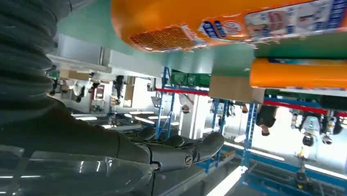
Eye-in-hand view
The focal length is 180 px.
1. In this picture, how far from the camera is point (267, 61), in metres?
0.403 m.
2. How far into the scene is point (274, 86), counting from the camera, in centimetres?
40.6 cm.
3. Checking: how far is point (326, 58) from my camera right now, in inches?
14.0 in.
